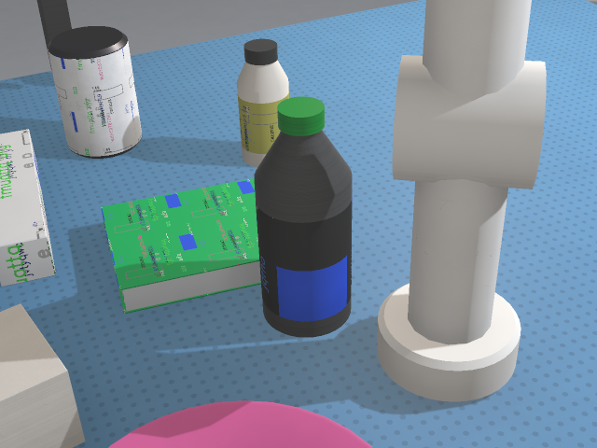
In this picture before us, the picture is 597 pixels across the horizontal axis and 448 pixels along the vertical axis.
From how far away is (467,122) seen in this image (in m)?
0.442

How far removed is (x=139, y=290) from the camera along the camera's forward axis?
0.619 metres

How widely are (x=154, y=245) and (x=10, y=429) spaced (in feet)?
0.679

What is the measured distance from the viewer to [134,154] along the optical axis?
82.6 centimetres

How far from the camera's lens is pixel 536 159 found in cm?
44.3

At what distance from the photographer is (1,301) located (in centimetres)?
64.2

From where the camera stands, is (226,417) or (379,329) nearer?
(226,417)

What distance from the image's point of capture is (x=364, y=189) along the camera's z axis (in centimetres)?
76.1

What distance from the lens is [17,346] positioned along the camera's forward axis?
507 mm

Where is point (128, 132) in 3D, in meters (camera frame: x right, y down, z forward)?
(-0.166, -0.089, 0.818)

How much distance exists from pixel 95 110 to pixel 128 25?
222.7 centimetres

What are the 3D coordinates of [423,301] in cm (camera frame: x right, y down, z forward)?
(7.8, 4.9, 52.9)

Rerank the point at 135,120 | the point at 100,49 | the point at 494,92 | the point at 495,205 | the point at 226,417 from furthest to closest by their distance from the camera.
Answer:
the point at 135,120, the point at 100,49, the point at 226,417, the point at 495,205, the point at 494,92

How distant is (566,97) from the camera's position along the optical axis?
902 millimetres

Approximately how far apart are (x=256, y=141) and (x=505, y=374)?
1.127ft

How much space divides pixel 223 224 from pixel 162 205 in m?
0.061
